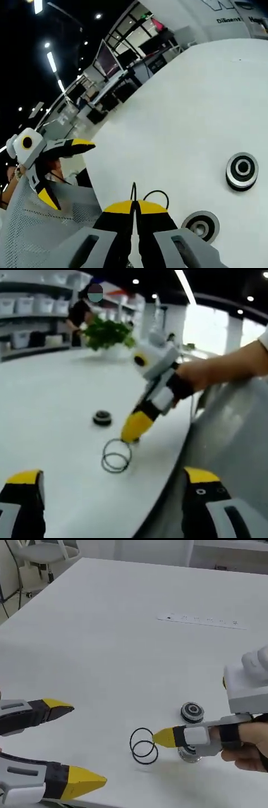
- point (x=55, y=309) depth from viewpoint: 179.9 cm.
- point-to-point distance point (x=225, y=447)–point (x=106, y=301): 367.2 cm.
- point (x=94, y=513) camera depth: 14.8 cm.
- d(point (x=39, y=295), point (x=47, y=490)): 304.2 cm.
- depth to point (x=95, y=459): 23.3 cm.
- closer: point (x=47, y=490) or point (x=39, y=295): Point (x=47, y=490).
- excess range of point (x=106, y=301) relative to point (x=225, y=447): 263.9 cm.
